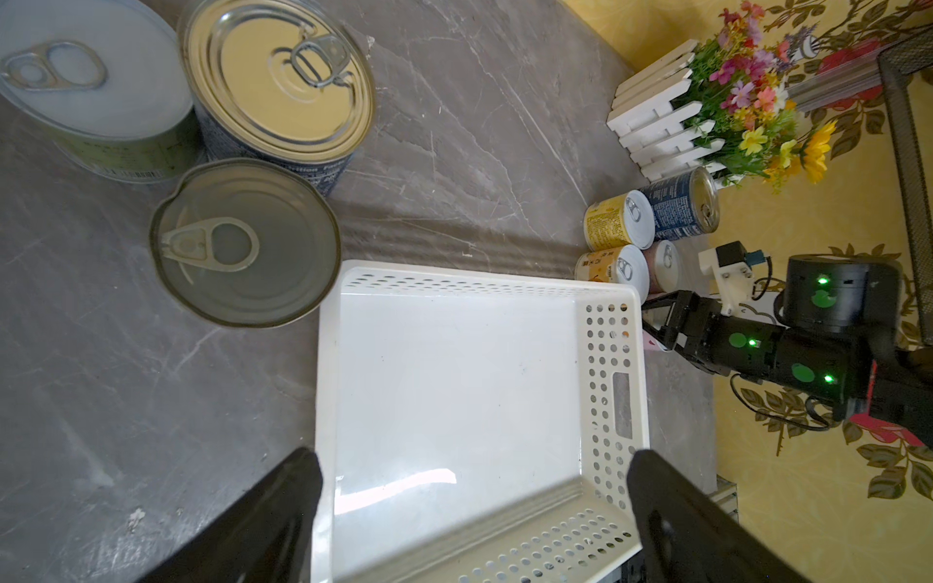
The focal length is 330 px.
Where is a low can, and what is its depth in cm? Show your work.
Position in the image: (617, 219)
Endpoints: (584, 221), (654, 219)
Span in pixels = √((654 − 584)² + (221 − 219)²) = 70 px
Physical span ≈ 9.4 cm
Depth = focal length × physical span ÷ span in pixels = 330 × 9.4 ÷ 70 = 44.3 cm
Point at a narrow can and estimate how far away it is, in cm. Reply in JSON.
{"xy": [280, 77], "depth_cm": 16.2}
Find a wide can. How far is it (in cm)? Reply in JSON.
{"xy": [92, 74], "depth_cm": 15.8}
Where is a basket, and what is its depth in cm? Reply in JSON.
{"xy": [481, 430], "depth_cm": 33.3}
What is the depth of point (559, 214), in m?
0.437
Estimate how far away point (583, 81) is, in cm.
50.1
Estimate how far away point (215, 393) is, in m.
0.220
